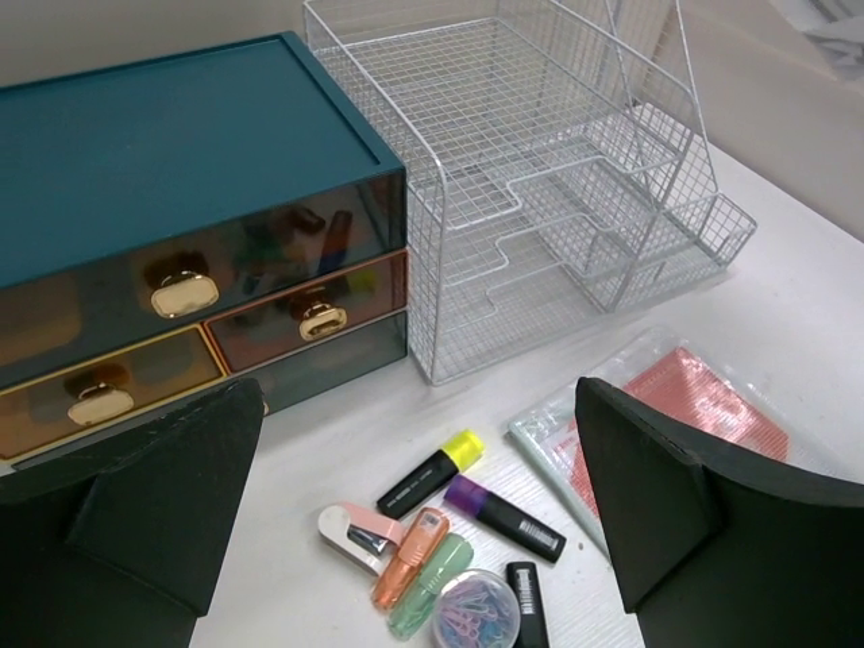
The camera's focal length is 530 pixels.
Q: If the purple highlighter at (502, 516) and the pink stapler at (354, 533) were both pushed leftward across the camera's view, which of the pink stapler at (354, 533) or the purple highlighter at (502, 516) would be in the lead?
A: the pink stapler
Q: If the image were flipped so that up becomes down, which side of the pink stapler at (354, 533) would the purple highlighter at (502, 516) be on, left or right?
A: right
